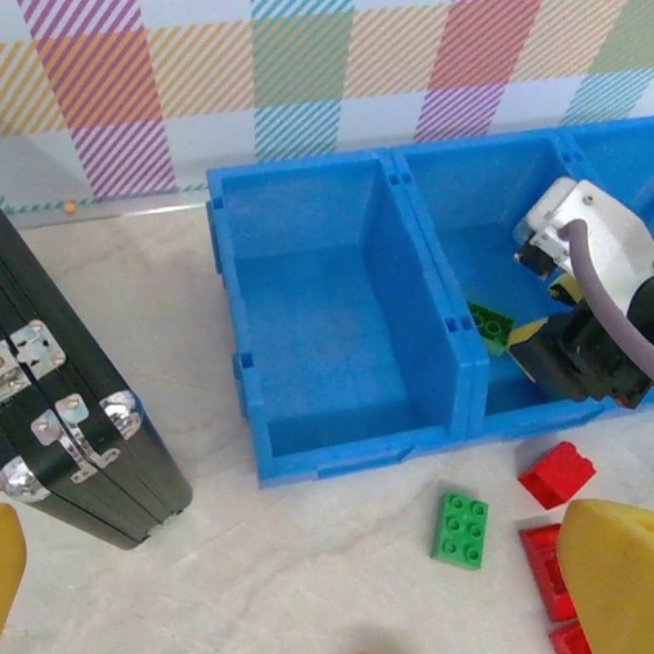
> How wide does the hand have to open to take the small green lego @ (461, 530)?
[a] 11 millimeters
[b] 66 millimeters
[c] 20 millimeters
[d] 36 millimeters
d
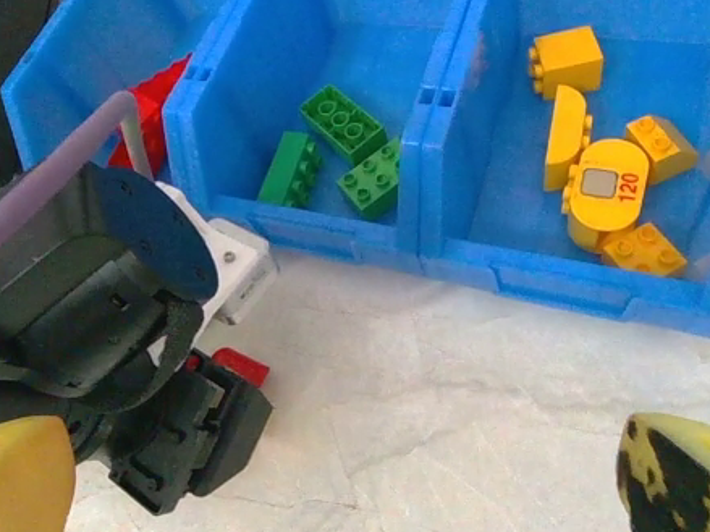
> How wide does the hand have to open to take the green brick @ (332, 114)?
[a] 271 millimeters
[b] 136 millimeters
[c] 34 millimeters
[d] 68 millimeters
c
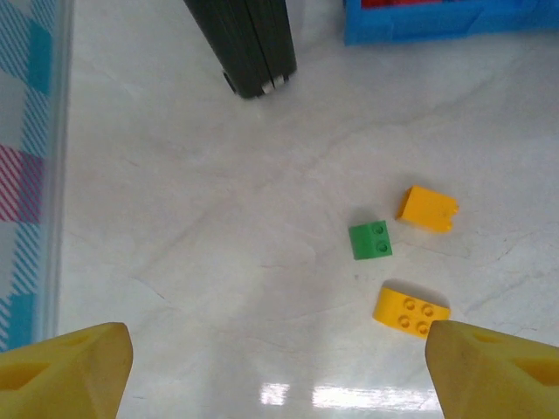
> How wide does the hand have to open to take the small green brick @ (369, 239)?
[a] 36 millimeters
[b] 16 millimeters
a
